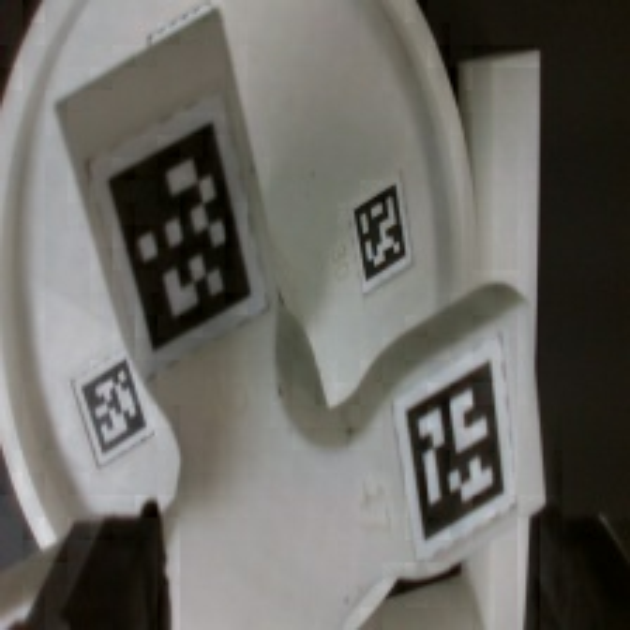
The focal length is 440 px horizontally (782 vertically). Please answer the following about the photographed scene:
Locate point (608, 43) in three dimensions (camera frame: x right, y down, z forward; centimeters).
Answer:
(13.6, -7.1, 20.9)

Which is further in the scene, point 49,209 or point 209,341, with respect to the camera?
point 49,209

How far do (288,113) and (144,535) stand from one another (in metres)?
0.135

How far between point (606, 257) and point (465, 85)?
0.098m

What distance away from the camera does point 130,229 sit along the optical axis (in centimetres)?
8.0

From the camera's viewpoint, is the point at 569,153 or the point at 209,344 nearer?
the point at 209,344

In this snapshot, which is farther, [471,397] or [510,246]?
[510,246]

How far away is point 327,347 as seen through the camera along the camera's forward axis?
8.23 inches

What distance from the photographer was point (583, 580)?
0.069 m

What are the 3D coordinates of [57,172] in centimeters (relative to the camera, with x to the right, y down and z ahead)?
(-10.3, -3.0, 17.5)

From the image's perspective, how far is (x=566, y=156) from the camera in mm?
215

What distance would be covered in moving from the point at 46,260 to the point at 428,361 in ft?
0.520

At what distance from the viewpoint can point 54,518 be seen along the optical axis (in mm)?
191

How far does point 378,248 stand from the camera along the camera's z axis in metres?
0.205

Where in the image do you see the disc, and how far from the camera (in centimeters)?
[428,147], 19.7 centimeters

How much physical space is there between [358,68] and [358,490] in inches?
4.82

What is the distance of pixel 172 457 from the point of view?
0.203 metres

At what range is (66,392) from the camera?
0.189 metres
